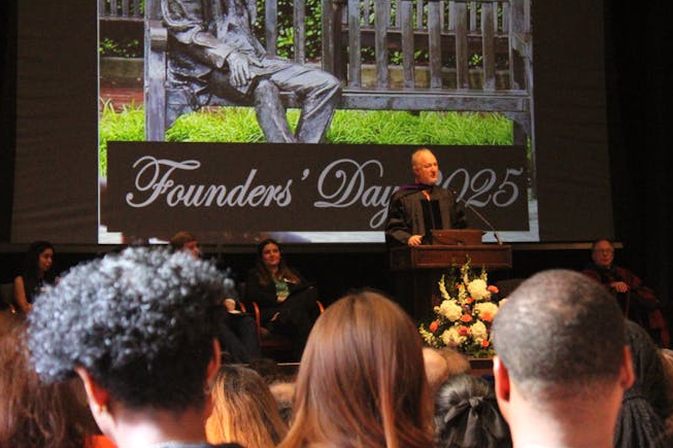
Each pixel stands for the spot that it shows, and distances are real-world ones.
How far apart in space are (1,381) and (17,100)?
7933mm

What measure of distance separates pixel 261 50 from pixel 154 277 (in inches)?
329

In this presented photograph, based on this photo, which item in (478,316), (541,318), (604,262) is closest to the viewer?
(541,318)

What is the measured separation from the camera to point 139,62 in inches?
378

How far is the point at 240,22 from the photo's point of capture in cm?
977

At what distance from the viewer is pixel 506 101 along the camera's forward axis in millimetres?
10066

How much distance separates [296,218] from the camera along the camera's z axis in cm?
972

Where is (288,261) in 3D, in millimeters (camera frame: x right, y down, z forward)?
(-401, 307, 10170)

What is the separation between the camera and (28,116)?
948 cm

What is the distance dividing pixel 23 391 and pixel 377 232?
7.99 meters

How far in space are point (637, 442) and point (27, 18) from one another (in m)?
7.74

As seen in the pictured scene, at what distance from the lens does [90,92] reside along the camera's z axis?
954 centimetres

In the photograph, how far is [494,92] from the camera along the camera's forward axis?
10053 millimetres

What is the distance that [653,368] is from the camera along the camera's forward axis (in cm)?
278

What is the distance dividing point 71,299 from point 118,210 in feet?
26.3

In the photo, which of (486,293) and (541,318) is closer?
(541,318)

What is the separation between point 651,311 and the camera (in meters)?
9.37

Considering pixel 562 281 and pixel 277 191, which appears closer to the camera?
pixel 562 281

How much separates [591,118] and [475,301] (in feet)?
13.1

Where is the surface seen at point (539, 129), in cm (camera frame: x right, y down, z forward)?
(169, -79, 1004)

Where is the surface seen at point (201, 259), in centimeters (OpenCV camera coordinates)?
(-19, 5, 170)

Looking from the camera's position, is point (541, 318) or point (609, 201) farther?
point (609, 201)

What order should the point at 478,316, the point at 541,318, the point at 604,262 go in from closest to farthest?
1. the point at 541,318
2. the point at 478,316
3. the point at 604,262
